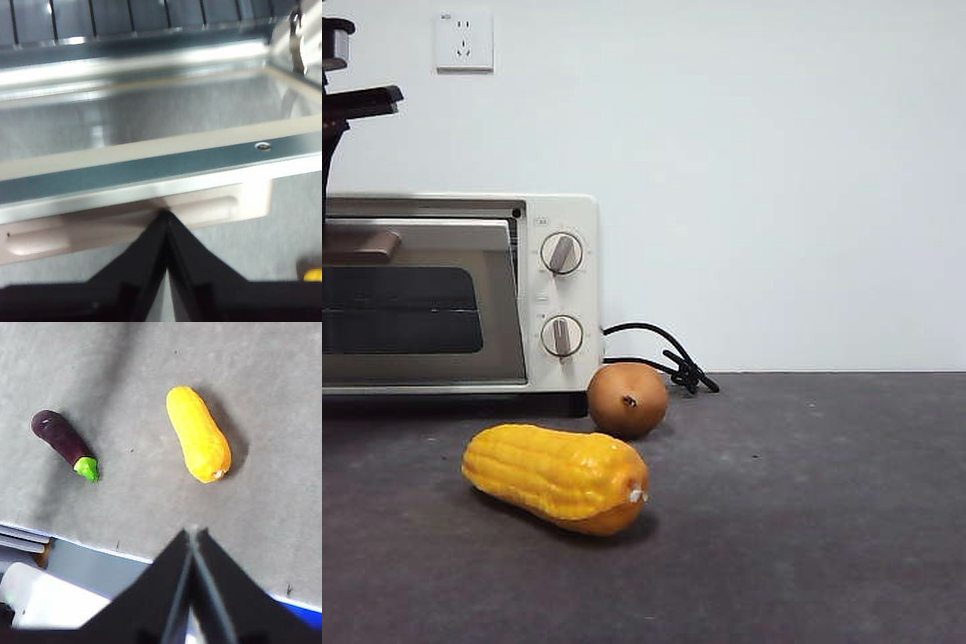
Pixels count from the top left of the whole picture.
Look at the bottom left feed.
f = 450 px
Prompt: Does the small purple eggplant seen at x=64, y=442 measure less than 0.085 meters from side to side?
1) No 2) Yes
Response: 2

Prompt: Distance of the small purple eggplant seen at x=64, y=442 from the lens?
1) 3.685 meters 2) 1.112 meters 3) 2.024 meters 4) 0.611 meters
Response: 4

